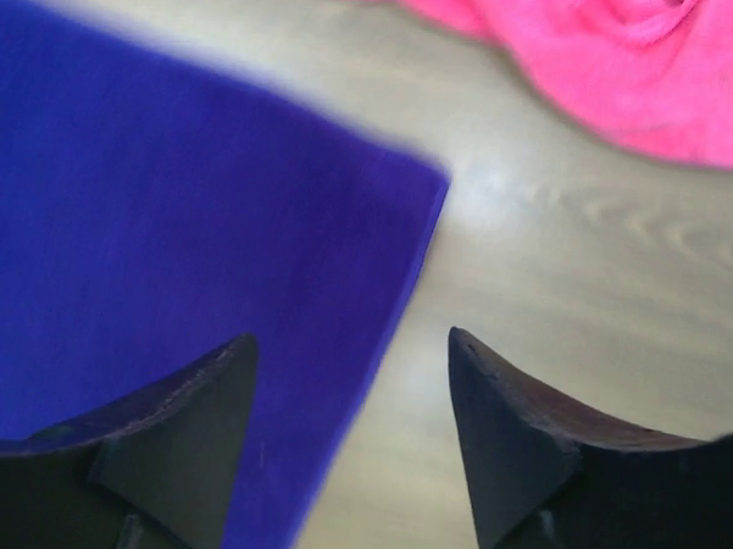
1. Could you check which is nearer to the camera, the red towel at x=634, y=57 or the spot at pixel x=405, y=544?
The red towel at x=634, y=57.
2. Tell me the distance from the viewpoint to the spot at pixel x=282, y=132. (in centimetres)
25 centimetres.
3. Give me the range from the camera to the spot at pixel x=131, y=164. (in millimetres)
262 millimetres.
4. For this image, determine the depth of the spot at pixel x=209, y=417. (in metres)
0.10 metres.
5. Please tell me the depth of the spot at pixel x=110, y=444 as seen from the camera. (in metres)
0.07 metres.
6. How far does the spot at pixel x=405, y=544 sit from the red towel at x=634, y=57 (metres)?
0.29 metres.
